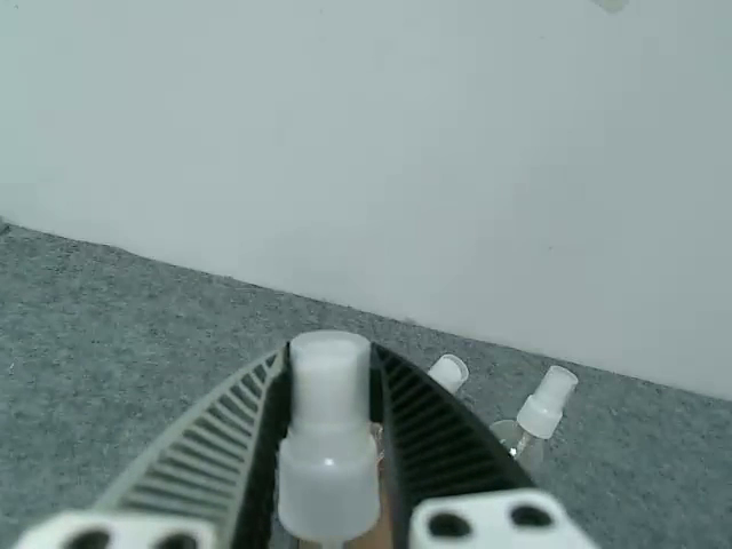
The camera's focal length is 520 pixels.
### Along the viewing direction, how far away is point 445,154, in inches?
20.0 inches

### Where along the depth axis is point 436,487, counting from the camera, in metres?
0.084 metres

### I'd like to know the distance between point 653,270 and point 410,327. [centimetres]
28.0 centimetres

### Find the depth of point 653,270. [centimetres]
58.0 centimetres

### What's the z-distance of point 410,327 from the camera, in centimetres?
60.6 centimetres

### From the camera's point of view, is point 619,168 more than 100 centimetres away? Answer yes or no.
no

